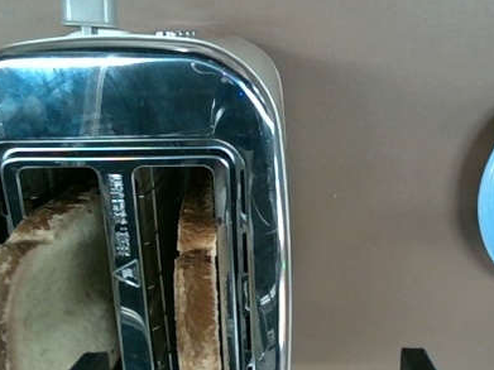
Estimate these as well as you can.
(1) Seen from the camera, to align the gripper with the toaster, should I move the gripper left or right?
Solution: left
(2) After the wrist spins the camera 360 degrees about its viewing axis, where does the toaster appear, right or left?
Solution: left
